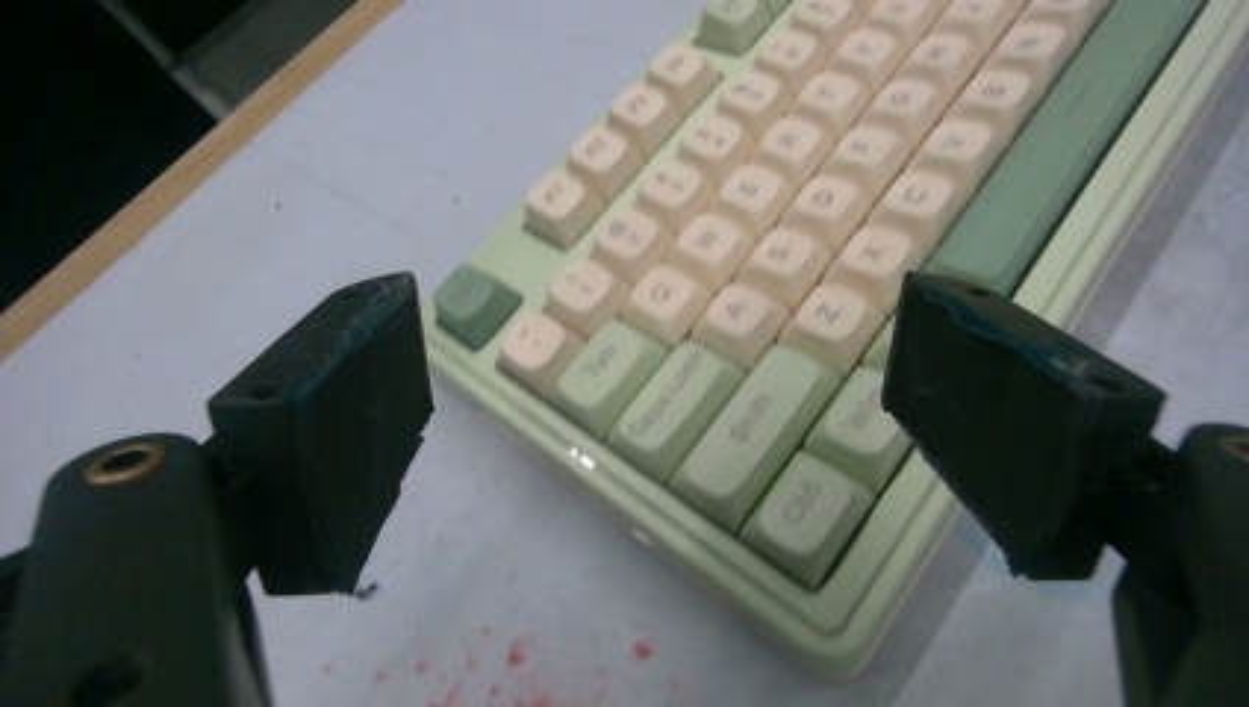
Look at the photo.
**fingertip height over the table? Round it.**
3 inches.

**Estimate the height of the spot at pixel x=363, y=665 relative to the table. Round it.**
0 inches.

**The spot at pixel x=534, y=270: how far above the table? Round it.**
1 inch.

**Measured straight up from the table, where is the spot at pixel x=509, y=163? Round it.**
0 inches.

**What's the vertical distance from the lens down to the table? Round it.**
6 inches.

